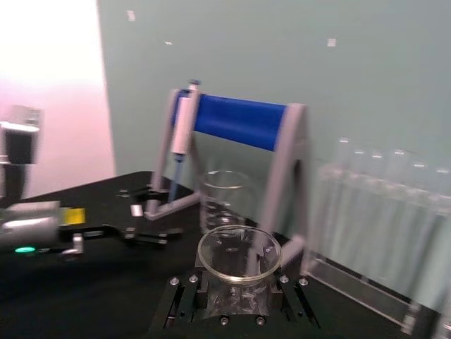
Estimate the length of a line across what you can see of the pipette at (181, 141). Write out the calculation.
True size ≈ 3.2 cm
Opposite edges: (172, 140), (189, 142)
Size in pixels = √((189 − 172)² + (142 − 140)²) = 17 px
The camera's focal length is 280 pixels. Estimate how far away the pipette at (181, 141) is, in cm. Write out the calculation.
Depth = focal length × true size ÷ size in pixels = 280 × 3.2 ÷ 17 = 52.7 cm
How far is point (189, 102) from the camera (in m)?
0.496
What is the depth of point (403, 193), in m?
0.341
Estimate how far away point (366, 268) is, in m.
0.449
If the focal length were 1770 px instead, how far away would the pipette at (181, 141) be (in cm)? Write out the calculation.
Depth = focal length × true size ÷ size in pixels = 1770 × 3.2 ÷ 17 = 333.2 cm
